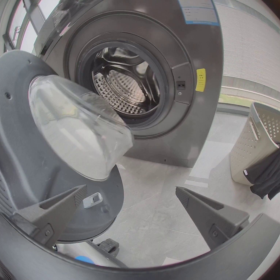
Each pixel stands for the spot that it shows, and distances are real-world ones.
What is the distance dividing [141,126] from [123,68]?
376 mm

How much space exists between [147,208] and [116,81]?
0.759 m

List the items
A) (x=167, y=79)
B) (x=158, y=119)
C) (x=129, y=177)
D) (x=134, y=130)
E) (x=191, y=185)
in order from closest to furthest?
(x=167, y=79)
(x=158, y=119)
(x=134, y=130)
(x=191, y=185)
(x=129, y=177)

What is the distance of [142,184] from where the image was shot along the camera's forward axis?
527 millimetres

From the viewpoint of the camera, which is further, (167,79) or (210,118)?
(210,118)

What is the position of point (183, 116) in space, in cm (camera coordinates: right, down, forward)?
(13.1, -7.1, 26.9)

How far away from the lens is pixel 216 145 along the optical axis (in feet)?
1.821

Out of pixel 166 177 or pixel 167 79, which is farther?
pixel 166 177

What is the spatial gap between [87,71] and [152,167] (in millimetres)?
584

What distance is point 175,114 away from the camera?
27.6 centimetres

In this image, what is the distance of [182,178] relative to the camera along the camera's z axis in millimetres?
492

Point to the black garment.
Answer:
(272, 175)

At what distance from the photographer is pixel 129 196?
49.3cm

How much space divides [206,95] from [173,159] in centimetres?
35.0

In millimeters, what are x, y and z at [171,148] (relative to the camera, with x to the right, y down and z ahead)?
(138, 36, 413)

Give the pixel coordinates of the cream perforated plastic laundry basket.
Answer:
(249,153)

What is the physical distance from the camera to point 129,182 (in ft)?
1.808

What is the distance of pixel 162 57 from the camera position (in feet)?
0.548

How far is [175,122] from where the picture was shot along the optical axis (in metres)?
0.300
